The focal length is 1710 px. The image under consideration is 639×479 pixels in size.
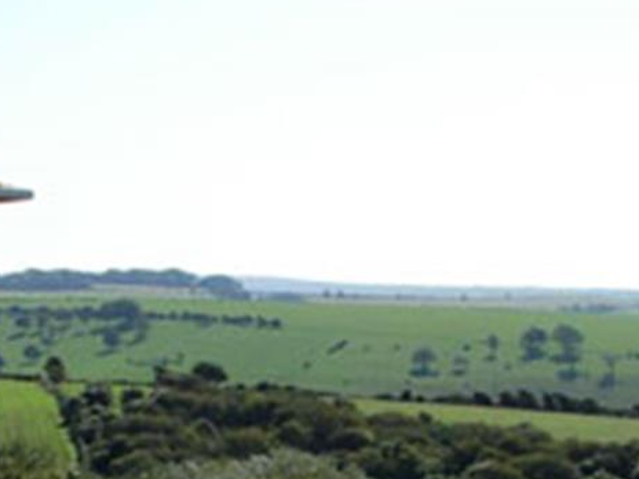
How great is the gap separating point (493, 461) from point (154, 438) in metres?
12.7

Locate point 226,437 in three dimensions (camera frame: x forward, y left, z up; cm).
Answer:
(6617, 360, -764)

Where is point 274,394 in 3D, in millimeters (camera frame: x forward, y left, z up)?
(77162, 2021, -6982)

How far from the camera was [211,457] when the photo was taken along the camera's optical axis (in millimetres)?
61129

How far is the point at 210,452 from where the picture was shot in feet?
206

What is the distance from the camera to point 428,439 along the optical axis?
68.3 meters

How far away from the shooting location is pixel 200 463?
5448cm

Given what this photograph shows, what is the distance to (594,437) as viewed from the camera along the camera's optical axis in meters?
75.4

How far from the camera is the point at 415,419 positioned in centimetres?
7589

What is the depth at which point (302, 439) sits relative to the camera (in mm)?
68872

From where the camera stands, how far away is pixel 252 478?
4797cm

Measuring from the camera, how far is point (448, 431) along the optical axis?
70.9 metres

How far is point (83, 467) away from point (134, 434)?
19.5 feet

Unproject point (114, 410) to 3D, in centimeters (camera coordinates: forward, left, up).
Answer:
(7372, 883, -740)
